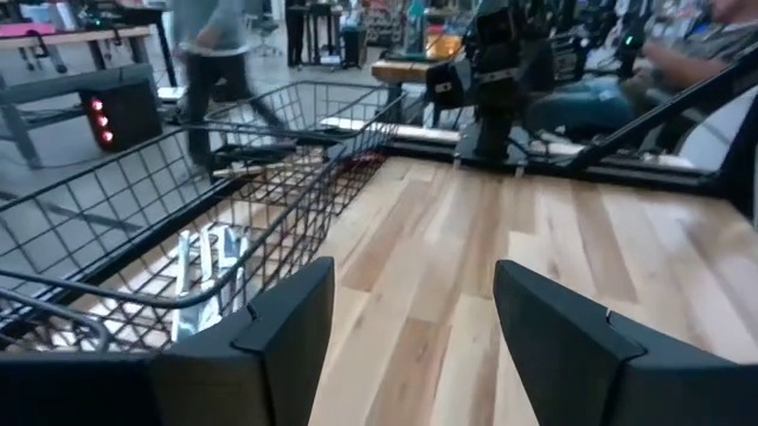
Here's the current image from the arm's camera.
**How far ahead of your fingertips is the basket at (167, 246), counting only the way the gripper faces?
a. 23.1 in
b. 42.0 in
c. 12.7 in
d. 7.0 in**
c. 12.7 in

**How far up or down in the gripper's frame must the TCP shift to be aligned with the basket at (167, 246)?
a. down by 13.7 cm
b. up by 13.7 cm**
a. down by 13.7 cm

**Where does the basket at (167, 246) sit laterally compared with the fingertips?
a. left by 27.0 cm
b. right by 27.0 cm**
a. left by 27.0 cm

